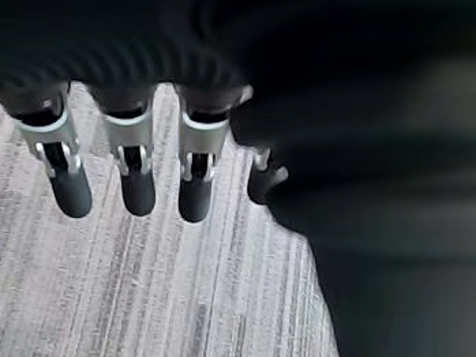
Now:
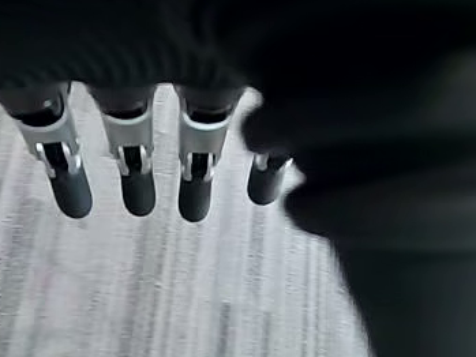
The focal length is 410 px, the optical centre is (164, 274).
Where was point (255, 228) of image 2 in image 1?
[236, 231]
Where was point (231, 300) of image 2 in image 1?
[207, 302]
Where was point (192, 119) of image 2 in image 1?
on the gripper
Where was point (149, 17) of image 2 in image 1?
on the gripper
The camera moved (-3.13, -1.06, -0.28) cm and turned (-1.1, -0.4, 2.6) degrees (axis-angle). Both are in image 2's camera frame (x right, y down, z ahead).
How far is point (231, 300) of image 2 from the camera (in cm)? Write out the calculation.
In image 1: (207, 302)
Lens distortion: small
With the camera's turn undone = (207, 302) rotated by (1.1, 0.4, -2.6) degrees = (211, 292)
Parallax in x = 211 - 231 = -20 px
Pixels from centre = 211 - 164 = 47 px
Depth = (focal length * move right - pixels from centre * move ahead) / parallax = (410 * (-3.13) - 47 * (-0.28)) / (-20) = (-1283.3 - (-13.16)) / (-20) = -1270.14 / (-20) = 63.5 cm
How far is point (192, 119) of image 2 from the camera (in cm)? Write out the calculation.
In image 1: it moves with the camera, so can't triangulate
Estimated depth ~ 13.9 cm
